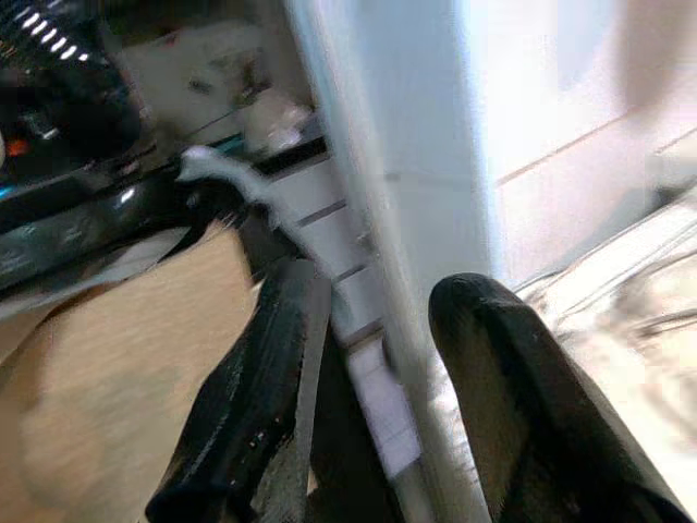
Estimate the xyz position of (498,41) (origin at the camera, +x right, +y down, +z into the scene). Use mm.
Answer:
(103, -142, 289)

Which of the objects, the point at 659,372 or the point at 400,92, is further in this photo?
the point at 400,92

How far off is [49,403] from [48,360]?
0.040 meters

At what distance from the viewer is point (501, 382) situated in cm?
6.7

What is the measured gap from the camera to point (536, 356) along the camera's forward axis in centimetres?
6.6

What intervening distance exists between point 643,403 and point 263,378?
0.229 metres

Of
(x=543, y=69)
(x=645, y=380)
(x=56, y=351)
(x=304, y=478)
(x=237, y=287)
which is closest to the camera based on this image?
(x=304, y=478)

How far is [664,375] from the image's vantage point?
0.229 metres

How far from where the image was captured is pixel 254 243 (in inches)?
18.20

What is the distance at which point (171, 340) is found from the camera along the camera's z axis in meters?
0.420

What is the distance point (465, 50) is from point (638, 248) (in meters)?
0.200

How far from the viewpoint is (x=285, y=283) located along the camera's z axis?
86mm

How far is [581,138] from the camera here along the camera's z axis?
1.172ft

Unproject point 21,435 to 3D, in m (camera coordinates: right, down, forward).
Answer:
(-0.276, 0.154, 0.374)

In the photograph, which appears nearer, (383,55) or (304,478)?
(304,478)

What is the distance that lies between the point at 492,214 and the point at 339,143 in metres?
0.176

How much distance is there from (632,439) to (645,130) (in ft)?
1.430

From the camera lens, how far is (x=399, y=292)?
1.584 ft

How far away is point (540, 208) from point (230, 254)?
11.55 inches

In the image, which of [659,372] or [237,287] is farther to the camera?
[237,287]

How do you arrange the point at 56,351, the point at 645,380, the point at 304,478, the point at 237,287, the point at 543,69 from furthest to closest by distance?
1. the point at 237,287
2. the point at 56,351
3. the point at 543,69
4. the point at 645,380
5. the point at 304,478

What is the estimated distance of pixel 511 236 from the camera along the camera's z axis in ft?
1.135

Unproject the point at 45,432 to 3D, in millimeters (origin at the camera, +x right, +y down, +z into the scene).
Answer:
(-262, 155, 383)
